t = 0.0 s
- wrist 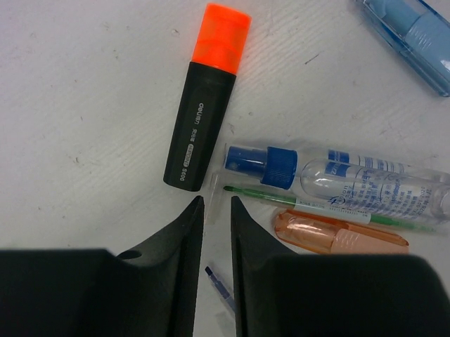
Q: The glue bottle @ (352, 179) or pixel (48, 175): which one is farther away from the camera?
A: pixel (48, 175)
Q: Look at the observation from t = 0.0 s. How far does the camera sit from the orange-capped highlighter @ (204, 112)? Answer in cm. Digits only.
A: 15.4
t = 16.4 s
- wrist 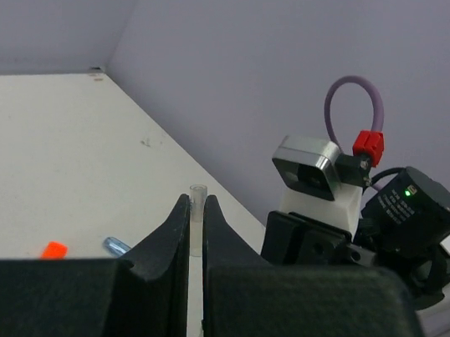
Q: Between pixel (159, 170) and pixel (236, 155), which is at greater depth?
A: pixel (236, 155)
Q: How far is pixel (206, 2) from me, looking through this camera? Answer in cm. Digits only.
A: 74.2
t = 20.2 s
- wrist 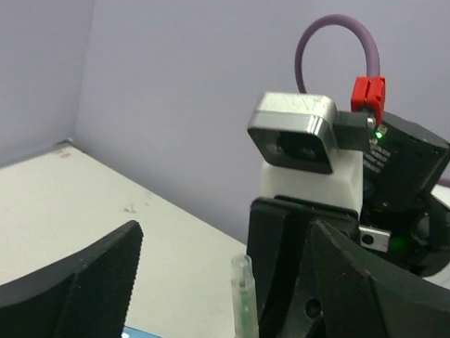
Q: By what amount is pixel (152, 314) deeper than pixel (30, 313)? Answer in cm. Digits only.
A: 49.4
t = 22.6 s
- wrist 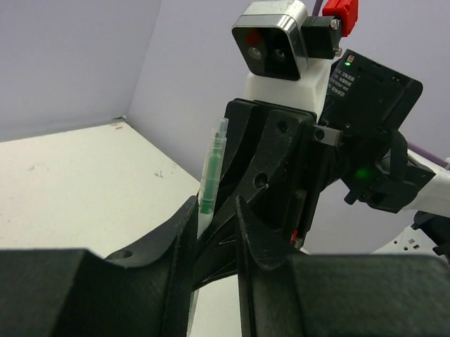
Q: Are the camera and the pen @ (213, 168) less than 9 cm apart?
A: no
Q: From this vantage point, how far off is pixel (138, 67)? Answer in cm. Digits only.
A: 87.6
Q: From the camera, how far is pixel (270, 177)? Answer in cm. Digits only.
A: 15.4
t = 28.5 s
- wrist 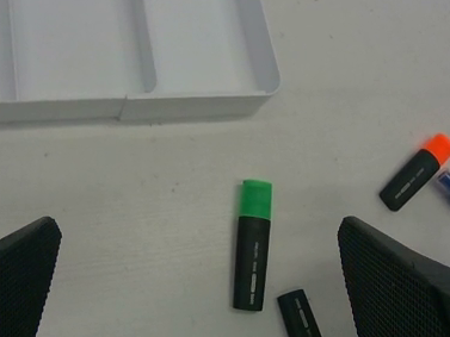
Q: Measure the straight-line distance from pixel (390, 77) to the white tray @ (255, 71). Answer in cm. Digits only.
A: 16.5
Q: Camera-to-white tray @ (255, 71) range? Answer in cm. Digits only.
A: 43.2
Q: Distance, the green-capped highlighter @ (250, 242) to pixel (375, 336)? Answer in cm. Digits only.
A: 25.3
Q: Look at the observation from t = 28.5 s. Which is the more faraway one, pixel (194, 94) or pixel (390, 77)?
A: pixel (390, 77)
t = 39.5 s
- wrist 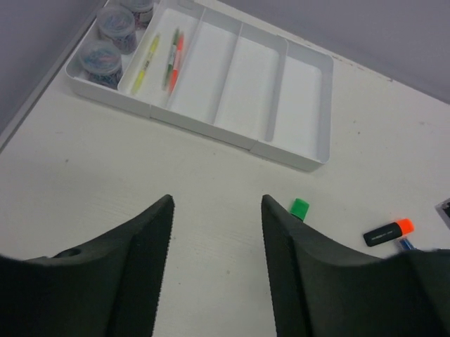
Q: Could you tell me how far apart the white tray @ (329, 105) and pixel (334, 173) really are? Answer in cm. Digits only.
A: 13.7
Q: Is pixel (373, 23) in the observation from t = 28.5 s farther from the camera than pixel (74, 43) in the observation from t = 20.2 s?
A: no
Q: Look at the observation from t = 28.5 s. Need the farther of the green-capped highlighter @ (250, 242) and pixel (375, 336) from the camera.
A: green-capped highlighter @ (250, 242)
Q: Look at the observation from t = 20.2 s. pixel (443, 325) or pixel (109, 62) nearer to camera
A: pixel (443, 325)
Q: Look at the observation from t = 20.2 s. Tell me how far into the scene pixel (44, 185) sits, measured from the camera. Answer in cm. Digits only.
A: 75.7
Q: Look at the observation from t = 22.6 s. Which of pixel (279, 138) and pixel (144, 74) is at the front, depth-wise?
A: pixel (279, 138)
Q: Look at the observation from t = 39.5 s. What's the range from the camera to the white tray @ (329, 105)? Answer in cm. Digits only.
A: 54.1
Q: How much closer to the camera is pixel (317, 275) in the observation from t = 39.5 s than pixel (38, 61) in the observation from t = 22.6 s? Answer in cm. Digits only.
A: 53.8
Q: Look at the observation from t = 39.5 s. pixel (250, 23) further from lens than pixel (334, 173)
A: yes
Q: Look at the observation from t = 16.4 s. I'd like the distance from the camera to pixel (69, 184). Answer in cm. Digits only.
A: 52.6
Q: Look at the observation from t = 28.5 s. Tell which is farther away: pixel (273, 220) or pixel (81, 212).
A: pixel (273, 220)
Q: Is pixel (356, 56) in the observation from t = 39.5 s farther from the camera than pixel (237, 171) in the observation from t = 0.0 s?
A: yes
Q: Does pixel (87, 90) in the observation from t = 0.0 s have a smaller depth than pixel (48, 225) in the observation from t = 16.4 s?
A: yes
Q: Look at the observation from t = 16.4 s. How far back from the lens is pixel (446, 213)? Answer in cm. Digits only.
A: 24.3
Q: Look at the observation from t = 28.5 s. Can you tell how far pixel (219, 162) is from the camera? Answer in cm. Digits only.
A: 40.0
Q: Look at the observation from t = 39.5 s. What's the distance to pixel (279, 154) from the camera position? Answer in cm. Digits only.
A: 47.0
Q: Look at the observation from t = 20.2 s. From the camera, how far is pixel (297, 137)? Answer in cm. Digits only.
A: 17.3
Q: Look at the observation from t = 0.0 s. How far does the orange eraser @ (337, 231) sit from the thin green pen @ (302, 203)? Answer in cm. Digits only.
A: 2.8
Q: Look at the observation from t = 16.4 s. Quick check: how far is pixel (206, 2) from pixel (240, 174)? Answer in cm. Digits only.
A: 41.4
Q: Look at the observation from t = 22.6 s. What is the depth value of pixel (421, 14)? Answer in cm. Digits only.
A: 53.9
